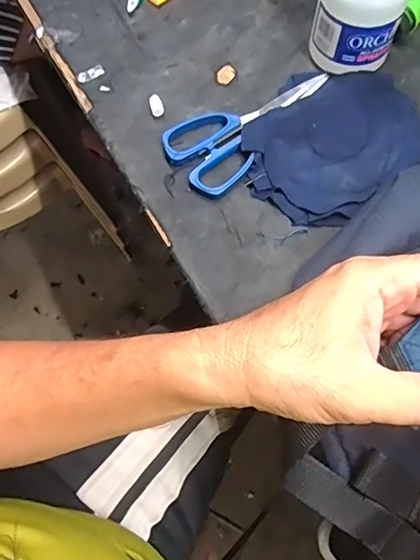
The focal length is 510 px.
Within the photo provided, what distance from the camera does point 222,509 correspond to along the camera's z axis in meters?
1.144

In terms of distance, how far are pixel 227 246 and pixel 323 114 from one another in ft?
0.521

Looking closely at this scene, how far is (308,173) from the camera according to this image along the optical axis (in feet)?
1.521

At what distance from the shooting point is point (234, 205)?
18.12 inches

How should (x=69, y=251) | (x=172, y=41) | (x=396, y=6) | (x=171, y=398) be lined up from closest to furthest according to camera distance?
(x=171, y=398)
(x=396, y=6)
(x=172, y=41)
(x=69, y=251)

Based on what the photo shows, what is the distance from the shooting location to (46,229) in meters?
1.400

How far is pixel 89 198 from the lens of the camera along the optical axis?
1.047 meters

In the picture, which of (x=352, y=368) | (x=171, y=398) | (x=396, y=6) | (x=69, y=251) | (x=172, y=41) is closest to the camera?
(x=352, y=368)

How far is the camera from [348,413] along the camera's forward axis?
0.788 feet

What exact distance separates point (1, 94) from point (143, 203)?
1.399 ft

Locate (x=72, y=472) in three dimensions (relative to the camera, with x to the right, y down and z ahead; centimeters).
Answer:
(-12.4, 17.5, 46.4)

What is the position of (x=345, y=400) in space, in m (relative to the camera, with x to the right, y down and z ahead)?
(0.063, 0.056, 0.238)

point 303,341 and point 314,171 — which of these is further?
point 314,171

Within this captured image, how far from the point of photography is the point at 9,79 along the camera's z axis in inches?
29.81

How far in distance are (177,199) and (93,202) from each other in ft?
2.138

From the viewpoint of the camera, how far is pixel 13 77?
0.765m

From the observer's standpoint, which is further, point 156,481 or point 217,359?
point 156,481

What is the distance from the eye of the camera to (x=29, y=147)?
2.749ft

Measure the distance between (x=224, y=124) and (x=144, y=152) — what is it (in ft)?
0.265

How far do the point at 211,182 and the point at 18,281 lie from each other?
1052 millimetres

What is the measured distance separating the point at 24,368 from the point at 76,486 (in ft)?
0.644

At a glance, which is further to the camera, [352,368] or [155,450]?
[155,450]

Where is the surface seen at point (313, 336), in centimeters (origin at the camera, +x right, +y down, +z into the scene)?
(4.9, 2.7, 24.5)
